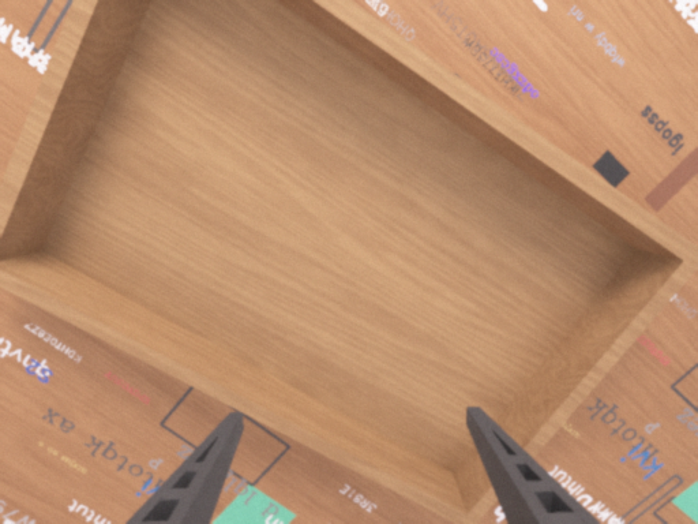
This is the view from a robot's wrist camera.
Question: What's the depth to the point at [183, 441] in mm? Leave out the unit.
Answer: 207

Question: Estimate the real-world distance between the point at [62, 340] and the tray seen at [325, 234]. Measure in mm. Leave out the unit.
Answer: 152

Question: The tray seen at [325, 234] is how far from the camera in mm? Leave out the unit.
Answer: 177

